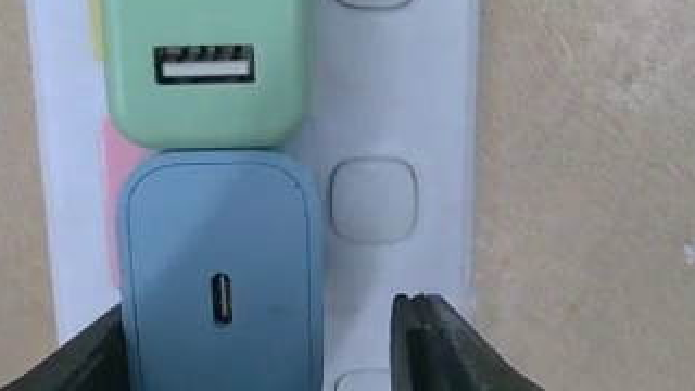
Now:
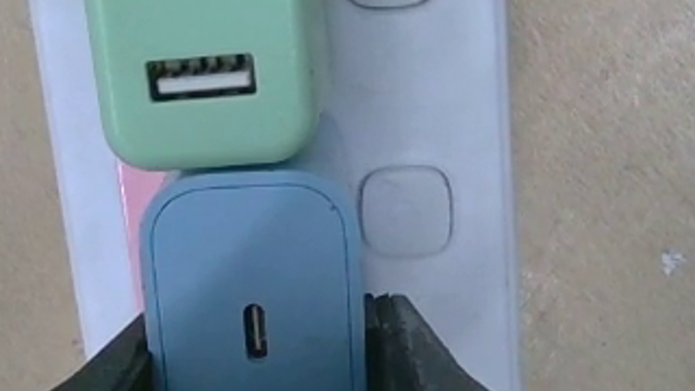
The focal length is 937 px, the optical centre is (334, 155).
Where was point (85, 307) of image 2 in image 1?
hidden
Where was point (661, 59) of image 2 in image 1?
[681, 62]
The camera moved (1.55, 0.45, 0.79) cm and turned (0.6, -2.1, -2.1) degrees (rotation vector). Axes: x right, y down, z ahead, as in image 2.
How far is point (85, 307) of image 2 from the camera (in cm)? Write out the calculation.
Same point in image 1: hidden, so can't triangulate
Depth by eye ≈ 19.0 cm
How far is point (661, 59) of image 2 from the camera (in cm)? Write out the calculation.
Same point in image 1: (681, 62)
Lens distortion: small
Without the rotation = (681, 62) rotated by (-0.6, 2.1, 2.1) degrees = (723, 84)
Disparity in x = 723 - 661 = 62 px
Pixels from centre = 723 - 334 = 389 px
Depth = (focal length · move right - pixels from centre · move ahead) / disparity = (937 · 1.55 - 389 · 0.79) / 62 = (1452.35 - 307.31) / 62 = 1145.04 / 62 = 18.5 cm
